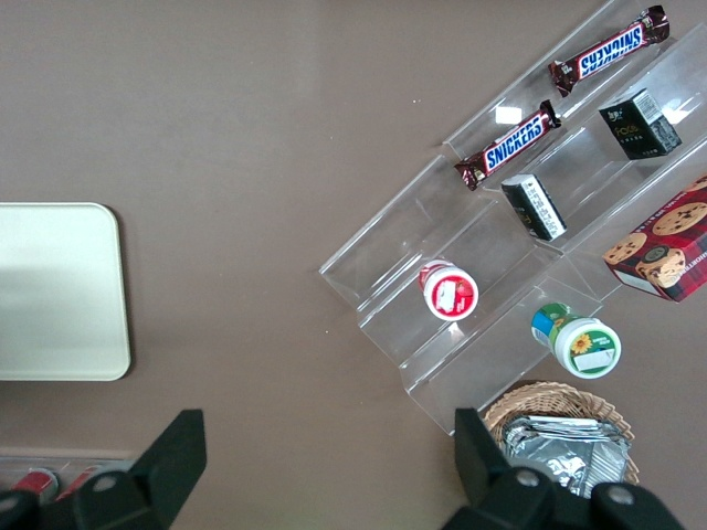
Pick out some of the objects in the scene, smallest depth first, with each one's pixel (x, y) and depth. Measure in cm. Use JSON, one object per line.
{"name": "white bottle green label", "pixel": [590, 348], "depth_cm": 37.3}
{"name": "white bottle red label", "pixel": [450, 293], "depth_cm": 41.2}
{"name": "chocolate bar", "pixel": [476, 168], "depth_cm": 51.7}
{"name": "clear acrylic display rack", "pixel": [601, 194], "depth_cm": 58.2}
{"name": "wicker basket", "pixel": [549, 399], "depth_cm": 61.6}

